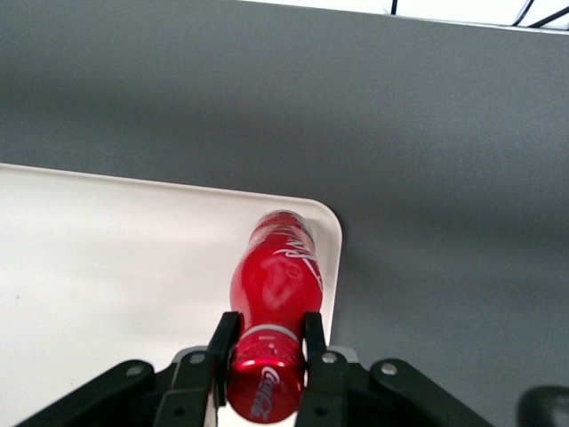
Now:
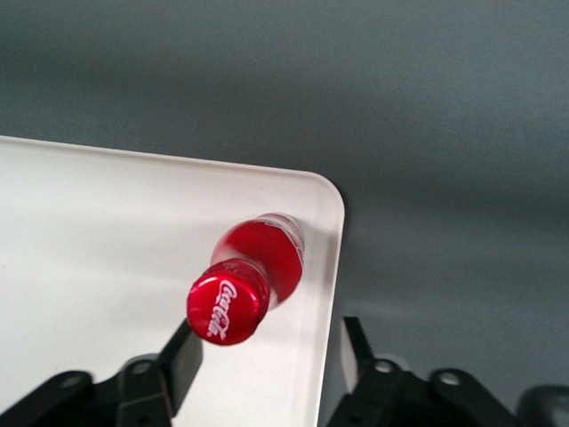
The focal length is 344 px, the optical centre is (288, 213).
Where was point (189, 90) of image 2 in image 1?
[199, 124]
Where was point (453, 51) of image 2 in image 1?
[440, 88]
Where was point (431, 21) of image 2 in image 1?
[420, 62]
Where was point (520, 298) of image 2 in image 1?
[508, 316]
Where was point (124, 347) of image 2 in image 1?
hidden
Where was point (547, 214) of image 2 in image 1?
[530, 237]
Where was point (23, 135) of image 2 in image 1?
[47, 165]
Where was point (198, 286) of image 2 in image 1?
moved
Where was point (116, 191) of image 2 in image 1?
[130, 217]
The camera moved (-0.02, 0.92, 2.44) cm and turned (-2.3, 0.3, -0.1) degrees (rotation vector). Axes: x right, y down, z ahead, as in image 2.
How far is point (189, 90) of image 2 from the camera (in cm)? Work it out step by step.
Match in image 1: (199, 124)
Lens distortion: small
With the camera's turn undone = (199, 124) rotated by (2.3, -0.3, 0.1) degrees = (196, 109)
Parallax in y = 109 − 90 = 19 px
Pixels from centre = 109 − 213 = -104 px
Depth = (focal length × move down − pixels from centre × move ahead) / parallax = (344 × 0.92 − (-104) × 2.44) / 19 = (316.48 − (-253.76)) / 19 = 570.24 / 19 = 30.0 cm
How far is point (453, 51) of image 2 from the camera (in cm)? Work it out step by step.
Match in image 1: (440, 88)
Lens distortion: small
With the camera's turn undone = (440, 88) rotated by (2.3, -0.3, 0.1) degrees = (440, 73)
Parallax in y = 73 − 51 = 22 px
Pixels from centre = 73 − 213 = -140 px
Depth = (focal length × move down − pixels from centre × move ahead) / parallax = (344 × 0.92 − (-140) × 2.44) / 22 = (316.48 − (-341.6)) / 22 = 658.08 / 22 = 29.9 cm
